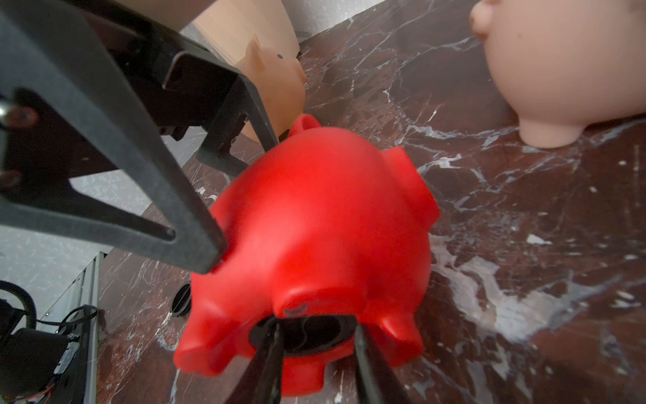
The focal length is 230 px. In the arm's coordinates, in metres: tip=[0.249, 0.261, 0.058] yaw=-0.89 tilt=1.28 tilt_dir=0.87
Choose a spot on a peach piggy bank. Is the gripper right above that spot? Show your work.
Peach piggy bank: at (566, 49)
Spot straight below the gripper: (317, 333)
Gap right in the image: about 0.128 m
Gap up in the image: about 0.080 m
Image right, in the arm's axes = (cos(yaw), sin(yaw)) = (cos(-0.89), sin(-0.89)) = (0.629, -0.777)
Image up, in the arm's axes = (-sin(yaw), cos(yaw)) = (0.777, 0.629)
Move = gap right * image right + gap up * image up = 0.128 * (0.629, -0.777) + 0.080 * (0.777, 0.629) = (0.143, -0.049) m
New position = tip + move = (0.249, 0.261) + (0.143, -0.049) = (0.392, 0.212) m
Distance to move = sqrt(0.143^2 + (-0.049)^2) = 0.151 m
Lined up (within 0.02 m)? 0.151 >= 0.02, so no
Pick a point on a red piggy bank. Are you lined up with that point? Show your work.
Red piggy bank: at (326, 216)
Spot straight below the gripper: (317, 333)
Gap right in the image: about 0.027 m
Gap up in the image: about 0.021 m
Image right, in the arm's axes = (cos(yaw), sin(yaw)) = (cos(-0.89), sin(-0.89)) = (0.629, -0.777)
Image up, in the arm's axes = (-sin(yaw), cos(yaw)) = (0.777, 0.629)
Move = gap right * image right + gap up * image up = 0.027 * (0.629, -0.777) + 0.021 * (0.777, 0.629) = (0.033, -0.008) m
New position = tip + move = (0.249, 0.261) + (0.033, -0.008) = (0.282, 0.253) m
Distance to move = sqrt(0.033^2 + (-0.008)^2) = 0.034 m
Lined up (within 0.02 m)? 0.034 >= 0.02, so no
